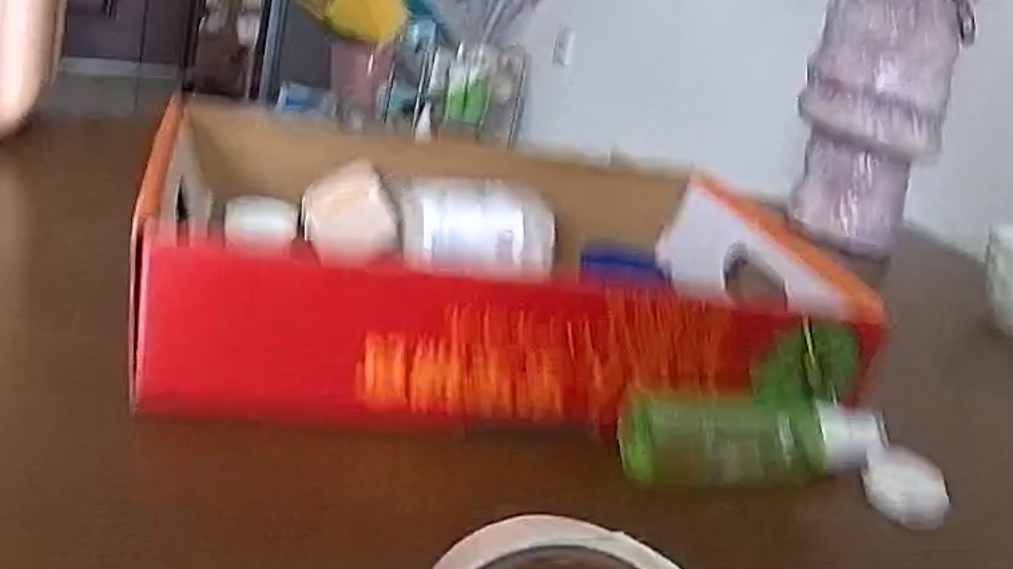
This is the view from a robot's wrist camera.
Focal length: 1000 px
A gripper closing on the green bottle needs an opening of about 34 millimeters.
